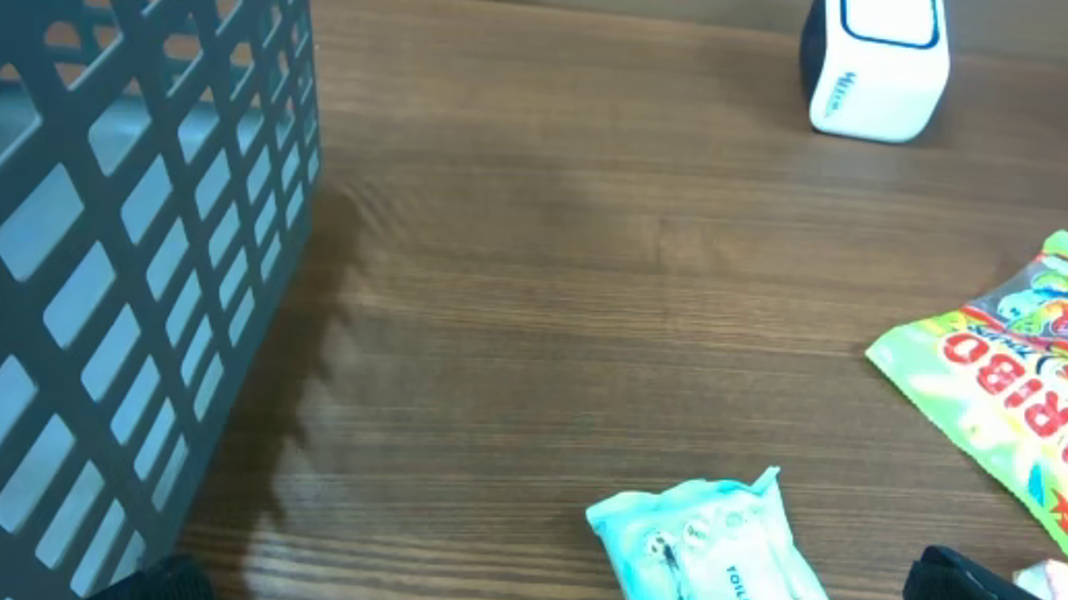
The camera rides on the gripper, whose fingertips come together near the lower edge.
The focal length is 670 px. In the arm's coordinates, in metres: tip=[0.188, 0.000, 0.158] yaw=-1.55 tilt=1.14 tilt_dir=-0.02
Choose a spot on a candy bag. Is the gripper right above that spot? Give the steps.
Candy bag: pixel (1064, 377)
Going straight down, the gripper lands: below the image
Offset right in the image ≈ 0.270 m
Offset up in the image ≈ 0.168 m
Image right, in the arm's axes = (cos(yaw), sin(yaw)) = (cos(-1.55), sin(-1.55)) = (0.021, -1.000)
Image up, in the arm's axes = (-sin(yaw), cos(yaw)) = (1.000, 0.021)
Move = offset right × image right + offset up × image up = 0.270 × (0.021, -1.000) + 0.168 × (1.000, 0.021) = (0.174, -0.266) m
Target = tip + move = (0.188, 0.000) + (0.174, -0.266) = (0.362, -0.266) m
Length of the move = √(0.174² + (-0.266)²) = 0.318 m
Lined up (within 0.02 m)? 0.318 ≥ 0.02, so no
